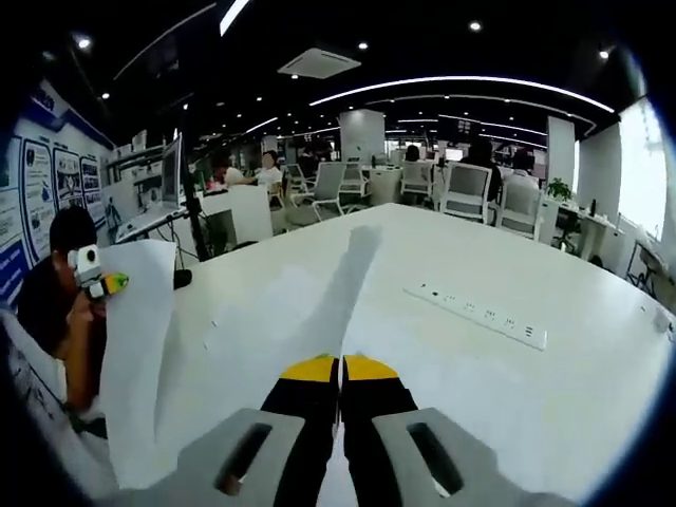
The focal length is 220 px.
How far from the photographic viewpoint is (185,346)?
0.27 meters

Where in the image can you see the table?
(549, 391)

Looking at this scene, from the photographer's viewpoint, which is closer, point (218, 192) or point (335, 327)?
point (335, 327)

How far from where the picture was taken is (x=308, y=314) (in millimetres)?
356

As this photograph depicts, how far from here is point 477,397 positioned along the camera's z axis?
185mm

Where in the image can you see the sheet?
[132, 359]

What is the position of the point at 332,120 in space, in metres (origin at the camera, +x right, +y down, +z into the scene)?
(-0.168, -3.789, 5.393)

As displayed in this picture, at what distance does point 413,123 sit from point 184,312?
263.08 inches

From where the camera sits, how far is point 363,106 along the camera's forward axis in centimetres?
525.4

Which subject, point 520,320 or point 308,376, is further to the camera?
point 520,320

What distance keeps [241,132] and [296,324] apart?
247.02 inches

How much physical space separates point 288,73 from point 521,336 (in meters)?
3.90

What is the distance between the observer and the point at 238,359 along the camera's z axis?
263 millimetres

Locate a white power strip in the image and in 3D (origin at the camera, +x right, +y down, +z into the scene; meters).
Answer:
[484,314], at (0.253, 0.100, 0.316)

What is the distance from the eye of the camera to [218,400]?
0.651 ft

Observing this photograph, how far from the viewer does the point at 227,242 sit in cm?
205.0

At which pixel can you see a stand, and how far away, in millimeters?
(191, 205), 702 millimeters

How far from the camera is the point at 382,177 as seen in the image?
3380 mm

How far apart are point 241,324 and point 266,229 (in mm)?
1955

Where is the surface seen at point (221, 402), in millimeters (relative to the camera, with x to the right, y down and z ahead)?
(-140, 176, 196)

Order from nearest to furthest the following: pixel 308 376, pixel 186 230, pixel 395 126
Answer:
1. pixel 308 376
2. pixel 186 230
3. pixel 395 126
